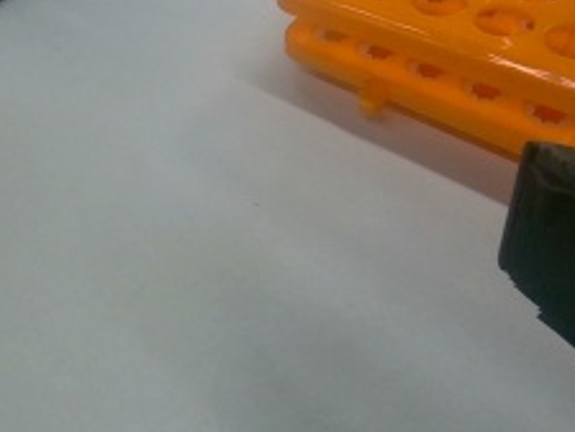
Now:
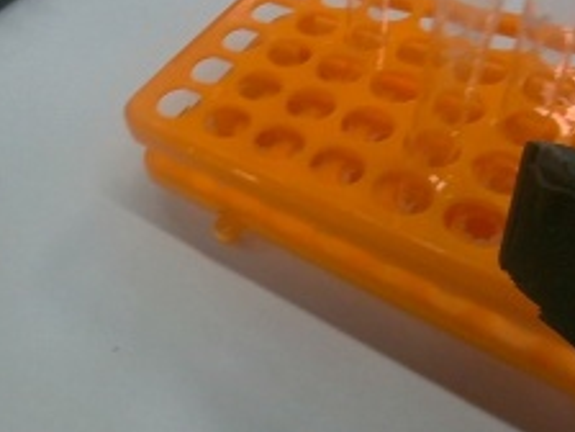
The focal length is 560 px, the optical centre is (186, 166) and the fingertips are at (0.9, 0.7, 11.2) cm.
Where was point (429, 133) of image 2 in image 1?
out of view
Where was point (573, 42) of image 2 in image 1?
out of view
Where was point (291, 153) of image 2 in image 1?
[453, 10]
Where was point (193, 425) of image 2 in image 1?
[334, 272]
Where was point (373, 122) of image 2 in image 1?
out of view
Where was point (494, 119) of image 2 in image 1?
out of view
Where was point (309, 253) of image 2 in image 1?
[458, 121]
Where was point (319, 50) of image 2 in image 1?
out of view
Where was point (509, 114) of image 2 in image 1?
out of view
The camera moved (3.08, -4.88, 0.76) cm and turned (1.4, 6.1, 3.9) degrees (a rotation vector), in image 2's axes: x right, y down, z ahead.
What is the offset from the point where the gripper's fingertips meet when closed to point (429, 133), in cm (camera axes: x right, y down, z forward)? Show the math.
Match in image 1: out of view, so can't triangulate
Estimated depth ≈ 18.6 cm
Right of the camera = (x − centre x) × depth / focal length = (429 − 186) × 18.6 / 560 = 8.1 cm
Down from the camera = (y − centre y) × depth / focal length = (133 − 166) × 18.6 / 560 = -1.1 cm
From the fingertips = (right, down, depth) − fingertips = (8.1, -1.1, 18.6) − (0.9, 0.7, 11.2) = (7.2, -1.8, 7.4) cm
Between the fingers? no
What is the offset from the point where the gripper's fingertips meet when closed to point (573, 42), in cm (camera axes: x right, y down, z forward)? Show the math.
Match in image 1: out of view, so can't triangulate
Estimated depth ≈ 15.4 cm
Right of the camera ≈ 10.8 cm
Down from the camera ≈ -3.5 cm
From the fingertips = (right, down, depth) − fingertips = (10.8, -3.5, 15.4) − (0.9, 0.7, 11.2) = (9.9, -4.2, 4.2) cm
Between the fingers? no
